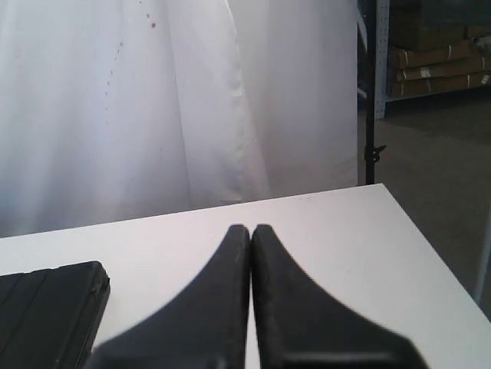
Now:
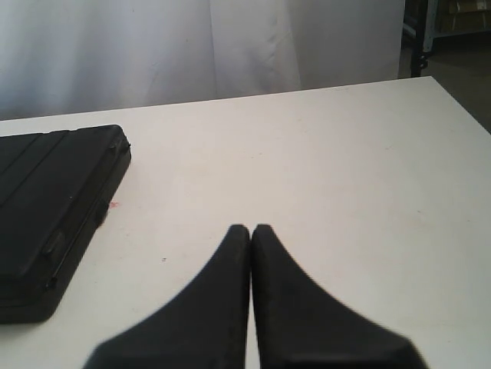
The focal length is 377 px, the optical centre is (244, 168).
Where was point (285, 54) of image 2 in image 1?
[252, 158]
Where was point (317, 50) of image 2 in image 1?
[281, 151]
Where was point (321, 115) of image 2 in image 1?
[289, 231]
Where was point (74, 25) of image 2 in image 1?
[51, 141]
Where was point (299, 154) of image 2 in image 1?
hidden
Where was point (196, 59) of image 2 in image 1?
[169, 165]
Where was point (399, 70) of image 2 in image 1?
[355, 163]
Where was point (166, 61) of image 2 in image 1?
[140, 168]
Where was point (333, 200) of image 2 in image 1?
hidden
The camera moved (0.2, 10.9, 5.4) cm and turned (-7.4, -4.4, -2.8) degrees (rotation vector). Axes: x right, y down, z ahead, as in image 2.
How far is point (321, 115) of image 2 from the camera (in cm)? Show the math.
In image 1: (289, 231)
Lens distortion: small
Corrected for the turn = (289, 231) rotated by (7.4, 4.4, 2.8) degrees = (316, 185)
Parallax in y = 185 − 115 = 70 px
Pixels from centre = 185 − 168 = 17 px
Depth = (focal length × move down − pixels from centre × move ahead) / parallax = (377 × 10.9 − 17 × 5.4) / 70 = (4109.3 − 91.8) / 70 = 4017.5 / 70 = 57.4 cm
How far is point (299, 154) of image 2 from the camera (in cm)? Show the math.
In image 1: hidden, so can't triangulate
Estimated depth ≈ 50.1 cm
